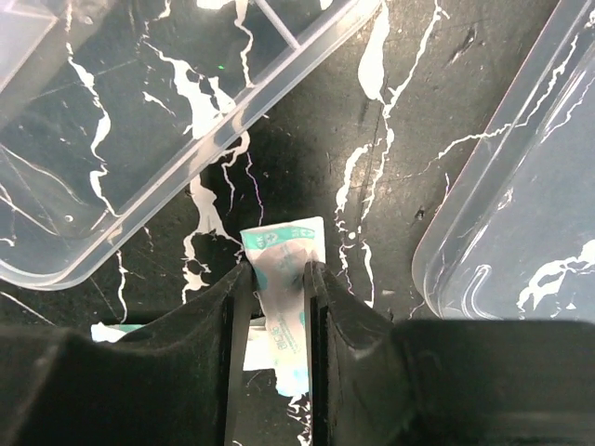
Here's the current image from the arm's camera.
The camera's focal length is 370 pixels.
the spot at <446, 61> observed depth: 12 cm
3D dist the spot at <446, 61> to the spot at <262, 194>: 8 cm
the spot at <229, 389> depth: 9 cm
the spot at <358, 203> camera range: 14 cm
the spot at <469, 124> camera range: 13 cm
